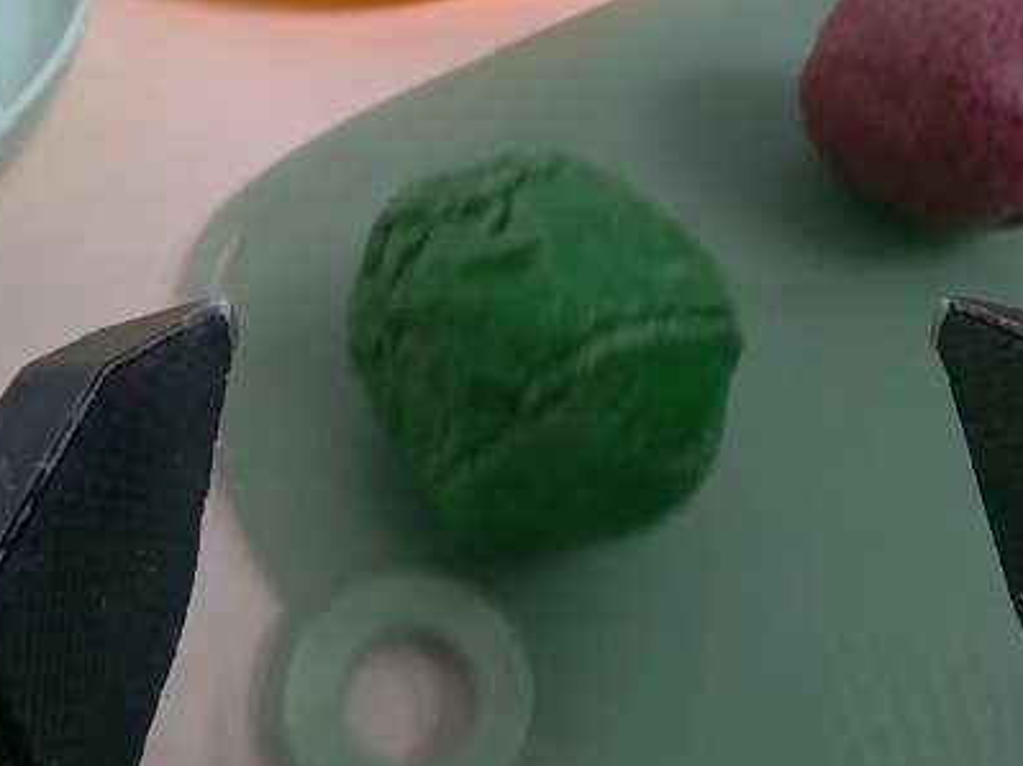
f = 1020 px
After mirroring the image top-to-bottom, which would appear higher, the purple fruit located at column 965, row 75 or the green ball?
the green ball
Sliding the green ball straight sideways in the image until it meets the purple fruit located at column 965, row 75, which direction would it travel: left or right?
right
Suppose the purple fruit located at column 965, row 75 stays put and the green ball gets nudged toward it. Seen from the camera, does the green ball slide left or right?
right
